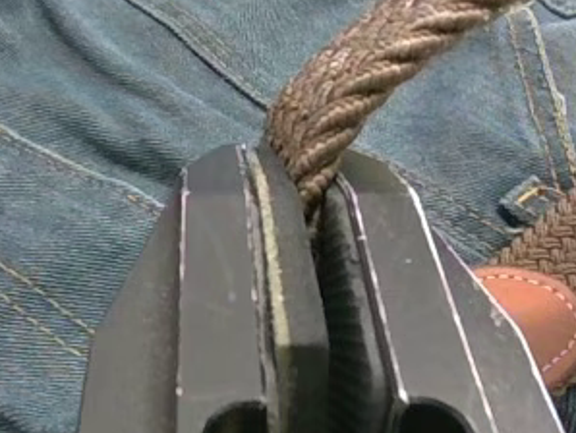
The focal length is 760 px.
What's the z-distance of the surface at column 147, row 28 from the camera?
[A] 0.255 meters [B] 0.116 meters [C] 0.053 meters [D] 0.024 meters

A

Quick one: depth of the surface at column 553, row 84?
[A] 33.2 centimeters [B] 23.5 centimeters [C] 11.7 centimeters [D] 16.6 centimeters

B

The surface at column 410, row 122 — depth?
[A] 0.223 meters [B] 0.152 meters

A

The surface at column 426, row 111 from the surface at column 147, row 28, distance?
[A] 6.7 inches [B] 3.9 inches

B

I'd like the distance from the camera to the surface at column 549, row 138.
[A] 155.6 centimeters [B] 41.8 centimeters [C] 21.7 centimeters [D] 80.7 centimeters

C

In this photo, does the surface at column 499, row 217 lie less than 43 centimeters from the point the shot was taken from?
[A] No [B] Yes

B

